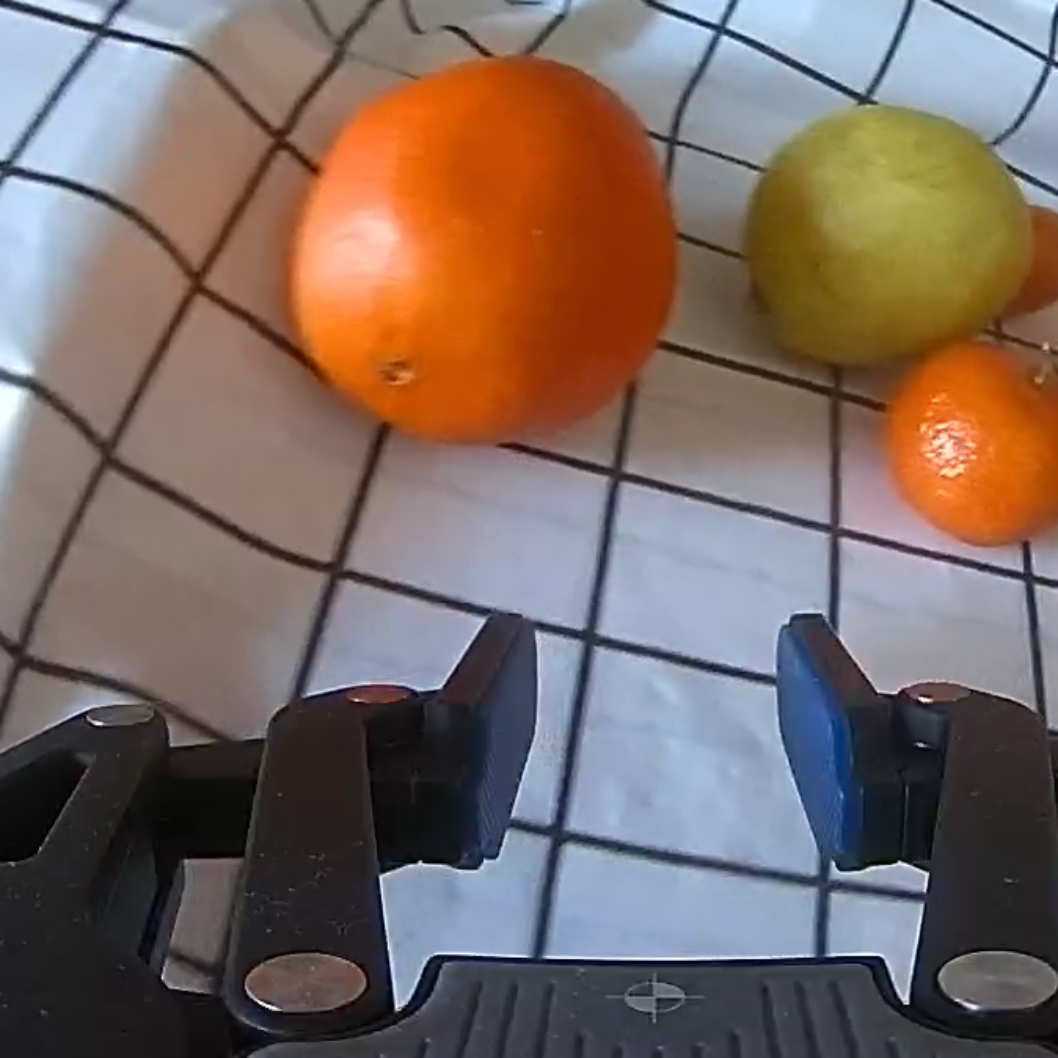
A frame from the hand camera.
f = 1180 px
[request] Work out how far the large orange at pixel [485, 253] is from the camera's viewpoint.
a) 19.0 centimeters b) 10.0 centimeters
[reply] a
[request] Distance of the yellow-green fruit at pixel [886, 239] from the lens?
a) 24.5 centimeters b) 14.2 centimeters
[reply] a
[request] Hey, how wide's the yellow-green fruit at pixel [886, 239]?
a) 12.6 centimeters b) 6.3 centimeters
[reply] b
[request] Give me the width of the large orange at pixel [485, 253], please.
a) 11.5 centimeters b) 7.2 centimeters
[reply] b
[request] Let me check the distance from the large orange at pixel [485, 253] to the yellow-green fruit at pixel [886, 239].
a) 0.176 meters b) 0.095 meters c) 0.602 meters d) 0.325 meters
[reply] b
